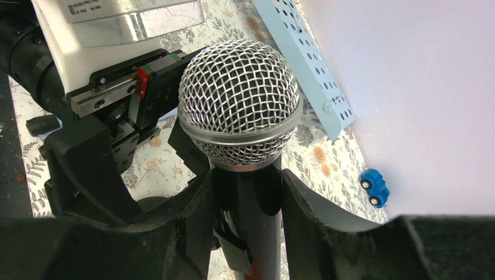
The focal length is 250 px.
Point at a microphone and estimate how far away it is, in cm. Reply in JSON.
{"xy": [239, 110], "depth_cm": 9.0}
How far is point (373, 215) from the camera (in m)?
0.645
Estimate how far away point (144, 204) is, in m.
0.345
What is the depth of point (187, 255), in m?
0.072
